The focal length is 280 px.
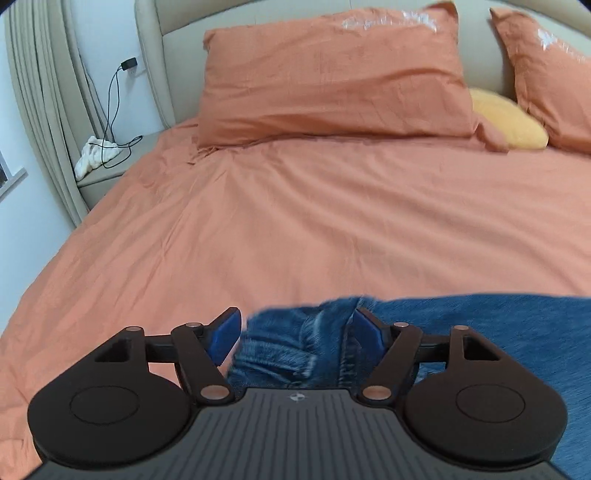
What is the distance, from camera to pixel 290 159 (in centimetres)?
51.0

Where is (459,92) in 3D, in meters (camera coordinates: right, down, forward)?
(0.364, -0.350, 0.454)

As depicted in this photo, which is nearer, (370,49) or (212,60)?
(370,49)

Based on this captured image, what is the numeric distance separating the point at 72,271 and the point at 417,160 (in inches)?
26.45

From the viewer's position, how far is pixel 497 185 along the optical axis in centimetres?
35.5

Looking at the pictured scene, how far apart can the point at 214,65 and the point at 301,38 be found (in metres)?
0.272

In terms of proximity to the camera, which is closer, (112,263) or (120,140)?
(112,263)

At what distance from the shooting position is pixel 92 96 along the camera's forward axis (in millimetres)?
976

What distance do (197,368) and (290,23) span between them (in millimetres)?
791

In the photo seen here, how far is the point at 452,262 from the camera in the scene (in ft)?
0.900

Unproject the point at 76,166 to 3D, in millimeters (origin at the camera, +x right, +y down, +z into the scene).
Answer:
(-1064, -397, 949)

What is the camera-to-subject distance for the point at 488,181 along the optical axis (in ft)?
1.204

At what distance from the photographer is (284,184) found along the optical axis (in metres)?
0.450

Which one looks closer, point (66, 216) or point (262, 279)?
point (262, 279)

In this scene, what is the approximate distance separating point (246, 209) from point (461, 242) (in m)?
0.313

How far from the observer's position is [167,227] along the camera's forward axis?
0.419 m

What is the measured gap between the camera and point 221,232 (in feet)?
1.264

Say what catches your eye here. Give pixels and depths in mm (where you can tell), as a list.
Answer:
- bed [295,221]: 375 mm
- white cloth [94,157]: 1008 mm
- beige padded headboard [258,14]
- yellow cushion [506,118]: 460 mm
- black cable [110,110]
